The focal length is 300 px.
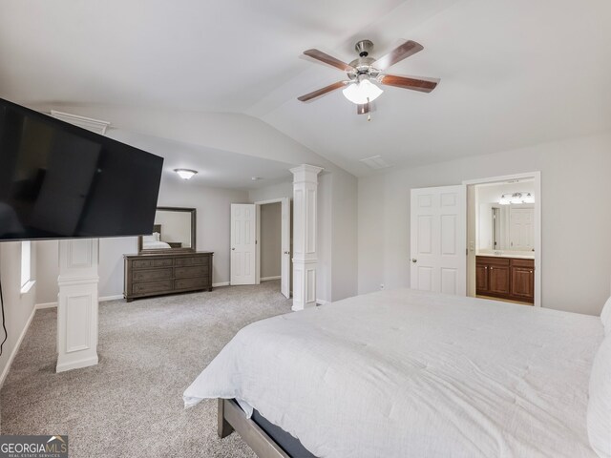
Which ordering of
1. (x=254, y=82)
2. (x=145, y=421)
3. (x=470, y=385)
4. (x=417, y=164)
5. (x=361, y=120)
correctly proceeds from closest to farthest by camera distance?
(x=470, y=385) < (x=145, y=421) < (x=254, y=82) < (x=361, y=120) < (x=417, y=164)

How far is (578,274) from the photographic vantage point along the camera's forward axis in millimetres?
3148

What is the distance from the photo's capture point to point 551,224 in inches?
131

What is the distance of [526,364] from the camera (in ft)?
4.19

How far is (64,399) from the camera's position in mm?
2172

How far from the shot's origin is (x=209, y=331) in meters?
3.58

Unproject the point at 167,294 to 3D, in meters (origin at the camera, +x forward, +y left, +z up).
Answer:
(5.58, 2.60, -1.23)

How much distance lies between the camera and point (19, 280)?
3.25 metres

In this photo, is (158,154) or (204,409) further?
(158,154)

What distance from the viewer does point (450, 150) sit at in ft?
12.7

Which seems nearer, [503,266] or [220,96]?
[220,96]

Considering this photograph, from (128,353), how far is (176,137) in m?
2.33

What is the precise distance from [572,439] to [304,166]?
4.07m

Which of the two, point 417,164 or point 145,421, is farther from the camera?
point 417,164

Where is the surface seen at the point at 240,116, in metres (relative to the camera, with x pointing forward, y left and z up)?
(3.83, 0.85, 1.45)

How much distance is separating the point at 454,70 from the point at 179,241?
5571 millimetres

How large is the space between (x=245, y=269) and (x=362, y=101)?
5.31m

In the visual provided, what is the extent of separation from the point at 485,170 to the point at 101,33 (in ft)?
13.5

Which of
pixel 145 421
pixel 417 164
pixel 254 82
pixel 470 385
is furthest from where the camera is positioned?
pixel 417 164

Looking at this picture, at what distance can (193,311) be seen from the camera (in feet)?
14.8

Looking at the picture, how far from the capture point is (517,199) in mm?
5488

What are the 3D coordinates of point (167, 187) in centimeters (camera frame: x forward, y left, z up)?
(605, 283, 85)

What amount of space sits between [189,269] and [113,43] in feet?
14.6
